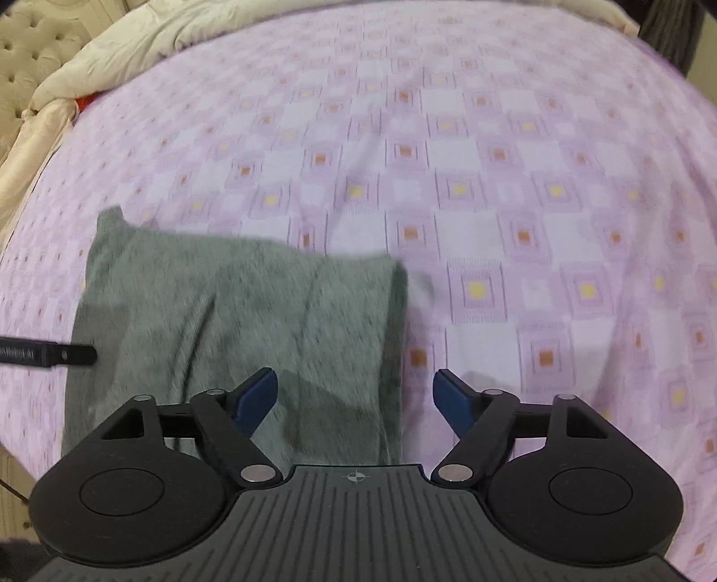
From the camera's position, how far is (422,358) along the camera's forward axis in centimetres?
19.3

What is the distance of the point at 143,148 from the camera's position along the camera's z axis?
1.212 ft

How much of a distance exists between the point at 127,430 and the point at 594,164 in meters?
0.369

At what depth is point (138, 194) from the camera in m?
0.319

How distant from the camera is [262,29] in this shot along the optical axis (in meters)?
0.495

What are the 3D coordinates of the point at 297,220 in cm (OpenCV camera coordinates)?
(-4.5, -6.1, 25.1)

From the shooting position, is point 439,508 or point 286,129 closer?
point 439,508

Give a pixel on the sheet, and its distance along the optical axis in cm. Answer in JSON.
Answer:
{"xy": [494, 180], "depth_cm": 24.3}

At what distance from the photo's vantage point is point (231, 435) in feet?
0.230

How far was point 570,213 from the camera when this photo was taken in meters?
0.217

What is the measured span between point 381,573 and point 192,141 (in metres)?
0.431

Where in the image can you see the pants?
[243,314]

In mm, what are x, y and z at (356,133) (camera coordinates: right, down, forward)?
(2, -154, 281)

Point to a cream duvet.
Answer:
(135, 49)

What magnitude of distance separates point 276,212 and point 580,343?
24.4 cm

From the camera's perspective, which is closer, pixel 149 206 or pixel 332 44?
pixel 149 206

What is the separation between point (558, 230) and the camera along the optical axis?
0.214m

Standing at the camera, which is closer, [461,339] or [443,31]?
[461,339]

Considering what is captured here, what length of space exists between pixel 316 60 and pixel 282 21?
295 mm

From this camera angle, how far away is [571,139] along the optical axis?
25.0 centimetres
